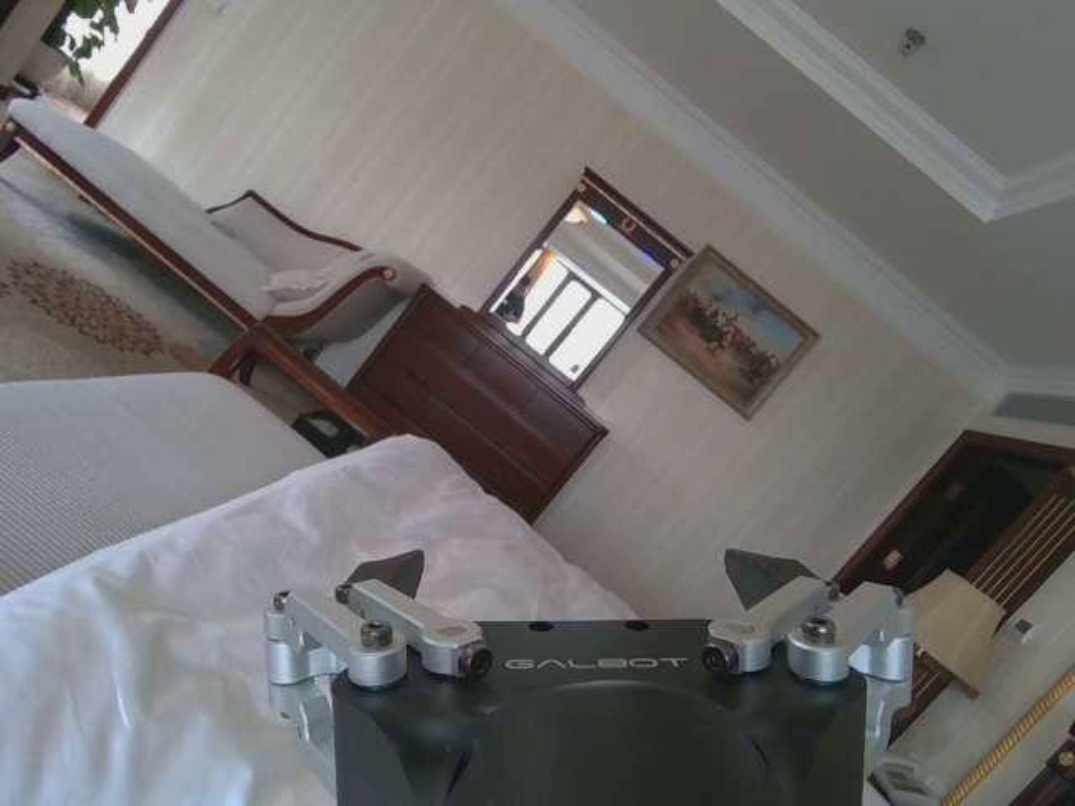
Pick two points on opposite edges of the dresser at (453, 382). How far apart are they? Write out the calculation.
Actual size ≈ 114.8 cm
Edges: (388, 333), (571, 473)
Size in pixels = sqrt((571 - 388)^2 + (473 - 333)^2) = 230 px
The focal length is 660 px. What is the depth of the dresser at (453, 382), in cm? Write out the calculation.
Distance from the camera = focal length * actual size / size in pixels = 660 * 114.8 / 230 = 329.4 cm
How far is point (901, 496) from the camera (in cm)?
370.1
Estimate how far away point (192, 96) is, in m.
3.675
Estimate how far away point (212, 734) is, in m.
0.523
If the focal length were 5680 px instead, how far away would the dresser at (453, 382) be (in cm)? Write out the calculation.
Distance from the camera = focal length * actual size / size in pixels = 5680 * 114.8 / 230 = 2835.1 cm
